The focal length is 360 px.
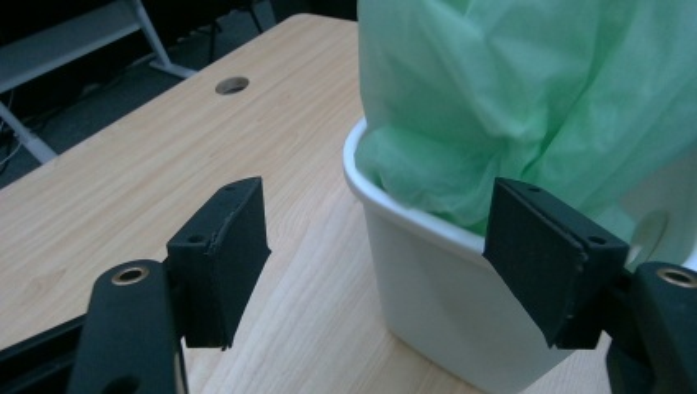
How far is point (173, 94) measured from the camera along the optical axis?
1.672ft

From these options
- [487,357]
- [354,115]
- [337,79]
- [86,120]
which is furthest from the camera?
[86,120]

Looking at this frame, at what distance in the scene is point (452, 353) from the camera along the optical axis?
205 millimetres

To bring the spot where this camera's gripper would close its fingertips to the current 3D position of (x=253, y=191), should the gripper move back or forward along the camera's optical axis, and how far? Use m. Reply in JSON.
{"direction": "back", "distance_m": 0.023}

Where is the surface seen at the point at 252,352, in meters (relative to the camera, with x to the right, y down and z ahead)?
(-0.068, 0.109, 0.251)

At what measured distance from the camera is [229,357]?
0.250 m

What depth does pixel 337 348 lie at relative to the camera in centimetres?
24.6

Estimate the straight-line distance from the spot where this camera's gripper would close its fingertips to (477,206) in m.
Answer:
0.038

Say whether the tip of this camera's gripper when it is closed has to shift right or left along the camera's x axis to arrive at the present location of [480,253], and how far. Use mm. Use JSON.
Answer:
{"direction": "right", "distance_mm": 31}

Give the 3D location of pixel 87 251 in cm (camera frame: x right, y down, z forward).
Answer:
(-24.1, 5.1, 32.7)

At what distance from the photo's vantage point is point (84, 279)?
1.007ft

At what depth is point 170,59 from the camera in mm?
2028

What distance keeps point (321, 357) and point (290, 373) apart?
0.023 meters

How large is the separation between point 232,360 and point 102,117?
1.908 m

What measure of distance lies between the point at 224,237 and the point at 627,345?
0.079 metres

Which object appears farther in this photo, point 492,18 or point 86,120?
point 86,120

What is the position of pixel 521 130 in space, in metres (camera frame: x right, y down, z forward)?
(0.055, -0.021, 0.113)

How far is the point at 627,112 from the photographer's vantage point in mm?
107

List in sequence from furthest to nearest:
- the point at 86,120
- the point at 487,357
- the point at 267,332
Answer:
the point at 86,120 → the point at 267,332 → the point at 487,357

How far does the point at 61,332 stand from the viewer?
0.203 ft

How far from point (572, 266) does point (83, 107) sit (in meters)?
2.273

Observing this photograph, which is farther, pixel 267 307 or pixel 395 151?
pixel 267 307

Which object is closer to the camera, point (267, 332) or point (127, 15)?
point (267, 332)

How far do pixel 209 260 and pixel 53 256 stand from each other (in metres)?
0.361

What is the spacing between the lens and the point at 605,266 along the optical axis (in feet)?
0.219

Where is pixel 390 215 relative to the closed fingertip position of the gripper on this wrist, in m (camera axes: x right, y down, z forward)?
(0.006, -0.001, 0.019)
